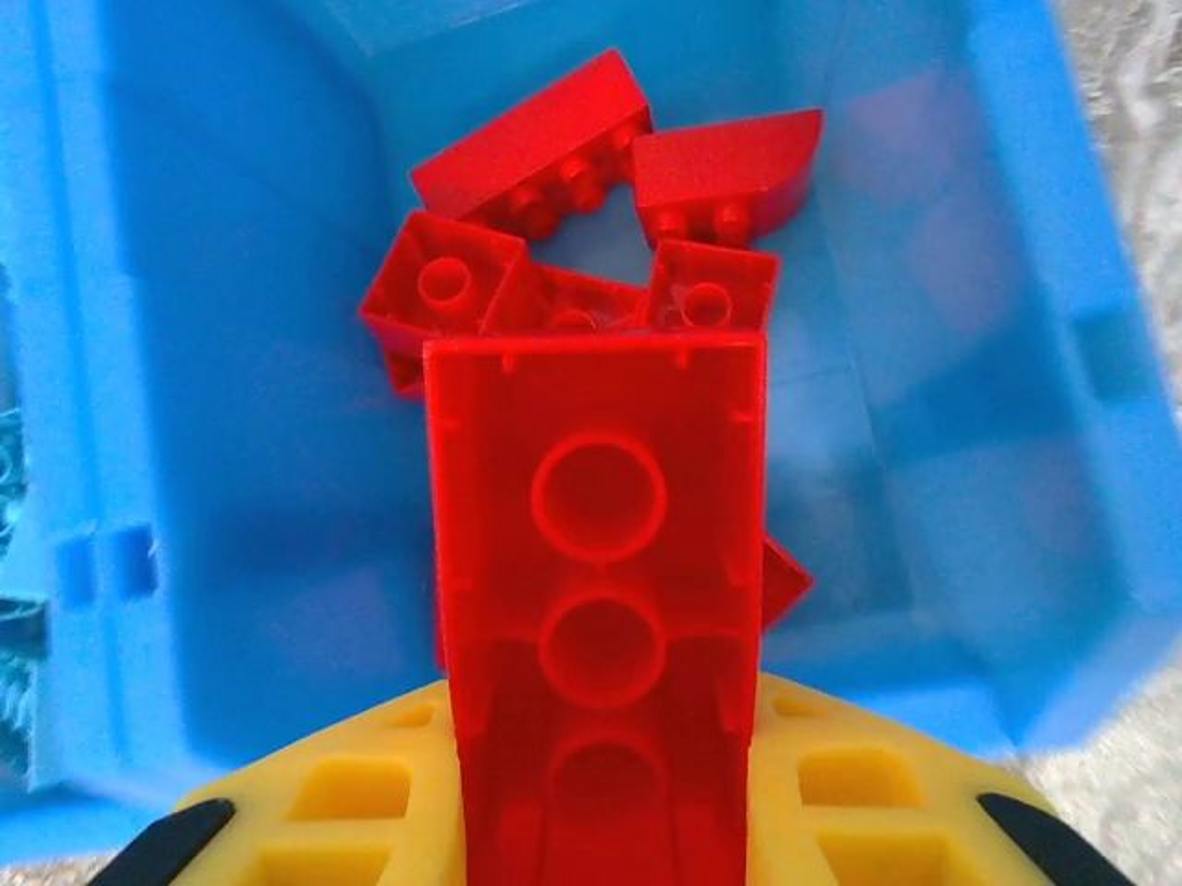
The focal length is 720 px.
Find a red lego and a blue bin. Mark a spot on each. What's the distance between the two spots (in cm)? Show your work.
Red lego: at (547, 161), depth ≈ 18.6 cm
Blue bin: at (974, 478), depth ≈ 13.0 cm
Difference across the image ≈ 11.3 cm
Depth difference = 18.6 − 13.0 = 5.6 cm
Total distance = √(difference across the image² + depth difference²) = √(11.3² + 5.6²) = 12.6 cm
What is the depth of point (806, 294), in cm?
20.1
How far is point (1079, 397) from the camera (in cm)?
9.0
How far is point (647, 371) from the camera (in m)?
0.06
